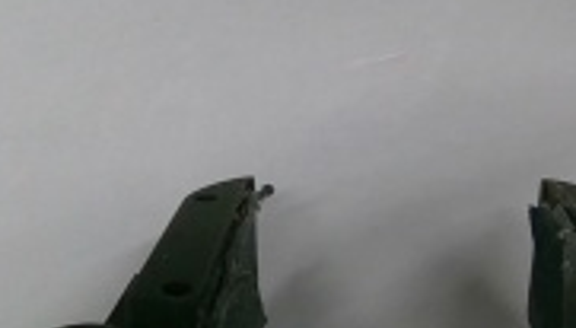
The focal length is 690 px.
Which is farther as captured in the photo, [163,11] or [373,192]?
[163,11]

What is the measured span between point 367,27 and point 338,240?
52 millimetres

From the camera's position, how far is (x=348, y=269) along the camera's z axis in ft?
0.444

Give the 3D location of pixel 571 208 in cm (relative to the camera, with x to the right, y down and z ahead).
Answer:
(3.9, 0.6, 9.1)

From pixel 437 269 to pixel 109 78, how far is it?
0.081 meters

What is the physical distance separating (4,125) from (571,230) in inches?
4.55

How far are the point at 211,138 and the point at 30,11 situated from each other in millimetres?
53

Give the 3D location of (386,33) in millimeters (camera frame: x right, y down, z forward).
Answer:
(23, -30, 159)

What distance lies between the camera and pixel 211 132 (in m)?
0.149

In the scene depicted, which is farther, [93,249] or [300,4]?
[300,4]

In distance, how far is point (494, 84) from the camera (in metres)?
0.153

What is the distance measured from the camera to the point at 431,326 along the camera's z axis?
13.0 cm

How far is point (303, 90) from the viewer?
153 millimetres

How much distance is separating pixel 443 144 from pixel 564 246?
6.2 cm

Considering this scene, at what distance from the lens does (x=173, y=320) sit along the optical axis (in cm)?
7.3

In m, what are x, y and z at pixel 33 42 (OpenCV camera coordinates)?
(-0.056, -0.027, 0.159)

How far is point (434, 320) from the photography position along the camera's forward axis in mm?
131

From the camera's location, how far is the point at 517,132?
5.80 inches

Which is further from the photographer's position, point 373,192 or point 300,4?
point 300,4

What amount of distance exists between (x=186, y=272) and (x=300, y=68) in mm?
84

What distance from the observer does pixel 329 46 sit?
0.517 ft
